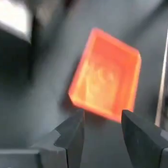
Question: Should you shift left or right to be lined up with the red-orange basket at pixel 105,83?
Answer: Right

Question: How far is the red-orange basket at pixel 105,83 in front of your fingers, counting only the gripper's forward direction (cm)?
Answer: About 23.7 cm

